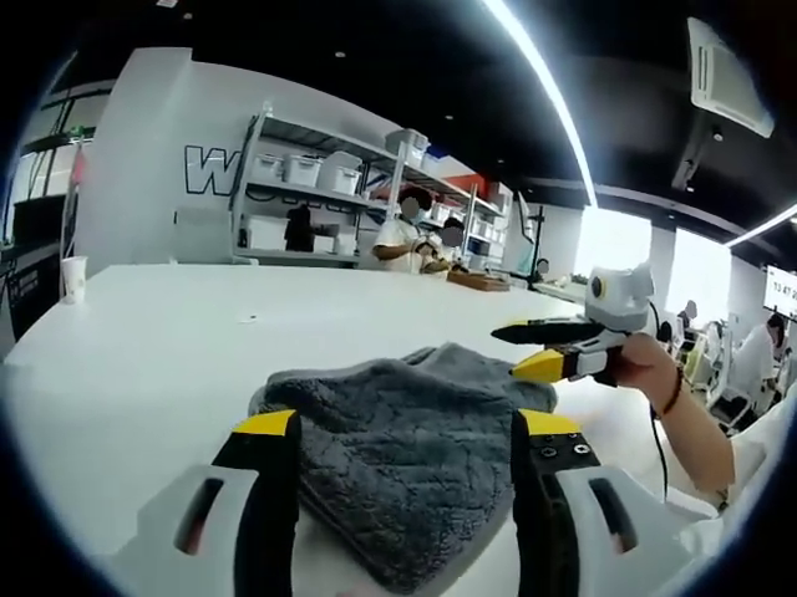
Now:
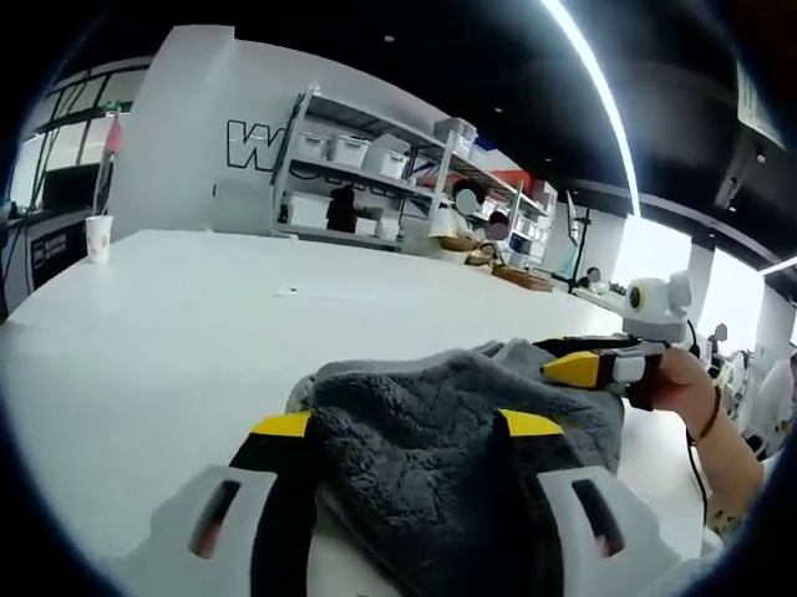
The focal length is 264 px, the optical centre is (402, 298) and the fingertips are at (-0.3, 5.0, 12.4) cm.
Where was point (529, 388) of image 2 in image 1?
[442, 386]
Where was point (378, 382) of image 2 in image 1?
[309, 384]
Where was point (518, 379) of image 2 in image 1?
[432, 379]
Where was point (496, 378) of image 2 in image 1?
[410, 379]
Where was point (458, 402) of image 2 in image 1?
[378, 399]
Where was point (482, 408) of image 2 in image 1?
[397, 403]
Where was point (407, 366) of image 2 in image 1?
[336, 372]
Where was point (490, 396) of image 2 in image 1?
[404, 393]
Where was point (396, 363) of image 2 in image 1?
[329, 371]
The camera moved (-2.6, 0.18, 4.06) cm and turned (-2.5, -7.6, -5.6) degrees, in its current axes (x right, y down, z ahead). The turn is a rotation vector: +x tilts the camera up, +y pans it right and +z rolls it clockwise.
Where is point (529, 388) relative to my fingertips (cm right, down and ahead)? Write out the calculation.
Match in image 1: (442, 386)
Lens distortion: too large to triangulate
Estimated depth ~ 14.2 cm
Right of the camera ~ 7.8 cm
Down from the camera ~ 5.6 cm
From the fingertips = (right, down, depth) - fingertips = (7.8, 5.6, 14.2) - (-0.3, 5.0, 12.4) = (8.1, 0.6, 1.8) cm
Would closing now pinch that exact spot? no
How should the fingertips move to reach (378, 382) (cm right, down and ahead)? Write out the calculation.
Match in image 1: (309, 384)
Lens distortion: too large to triangulate
Estimated depth ~ 11.3 cm
Right of the camera = (x - centre x) * depth / focal length = (378 - 402) * 11.3 / 264 = -1.0 cm
Down from the camera = (y - centre y) * depth / focal length = (382 - 298) * 11.3 / 264 = 3.6 cm
From the fingertips = (right, down, depth) - fingertips = (-1.0, 3.6, 11.3) - (-0.3, 5.0, 12.4) = (-0.7, -1.4, -1.1) cm
Would closing now pinch that exact spot? maybe
